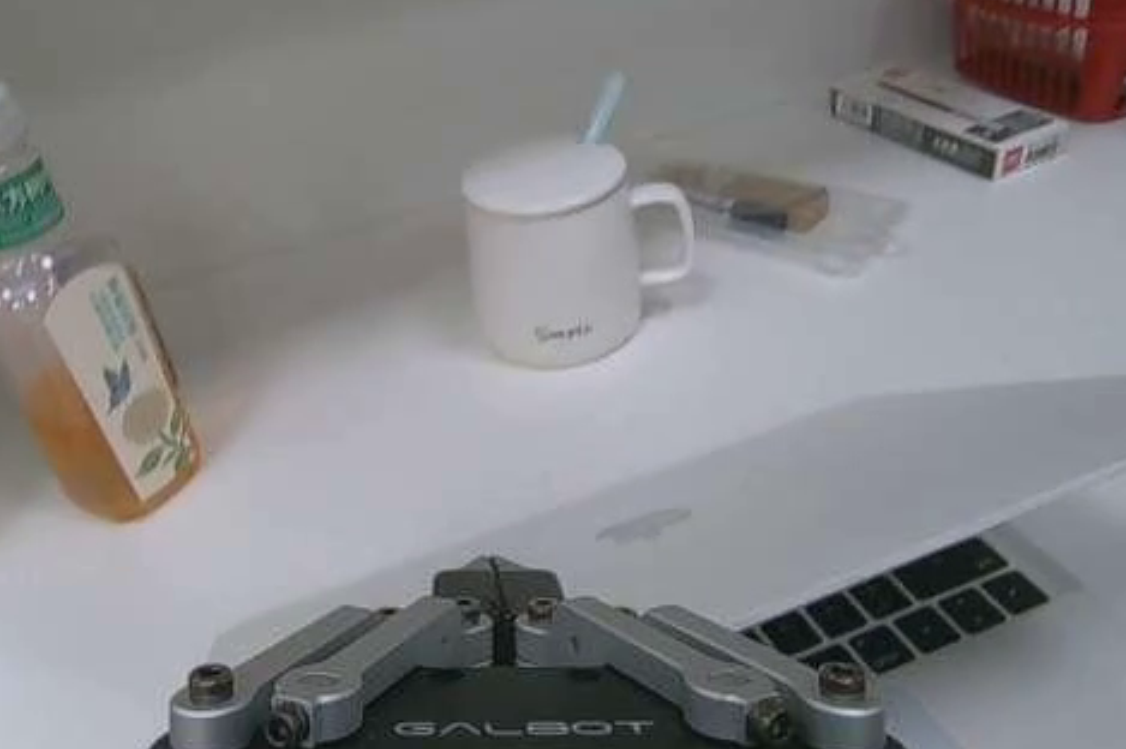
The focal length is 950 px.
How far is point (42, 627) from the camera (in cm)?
38.6
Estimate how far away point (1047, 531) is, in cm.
34.8
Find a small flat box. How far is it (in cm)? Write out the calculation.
Pixel: (947, 118)
Endpoints: (842, 82), (1046, 159)
Span in pixels = sqrt((1046 - 842)**2 + (159 - 82)**2) = 218 px
Physical span ~ 13.7 cm
Distance = focal length * physical span / span in pixels = 950 * 13.7 / 218 = 59.7 cm
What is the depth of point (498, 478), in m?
0.416
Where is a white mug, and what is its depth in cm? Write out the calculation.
Pixel: (558, 248)
Endpoints: (472, 292), (670, 185)
Span in pixels = sqrt((670 - 472)**2 + (292 - 185)**2) = 225 px
Physical span ~ 10.9 cm
Distance = focal length * physical span / span in pixels = 950 * 10.9 / 225 = 46.0 cm
